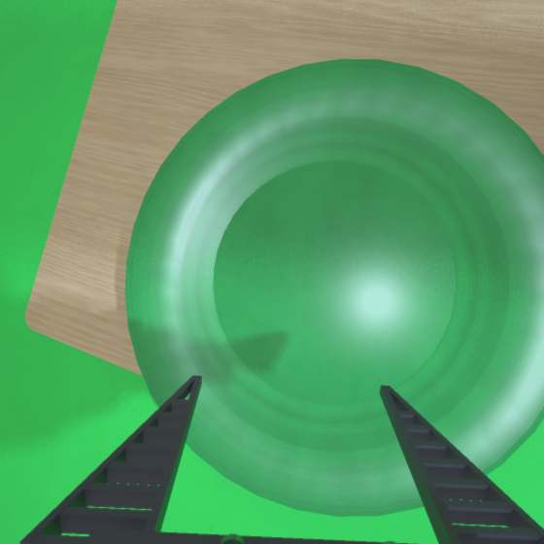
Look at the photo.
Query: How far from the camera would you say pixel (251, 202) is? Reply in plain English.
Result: About 257mm.
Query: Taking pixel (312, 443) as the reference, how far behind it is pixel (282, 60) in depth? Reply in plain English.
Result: That's about 37mm.
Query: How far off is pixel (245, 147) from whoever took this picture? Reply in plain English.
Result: That's 253mm.
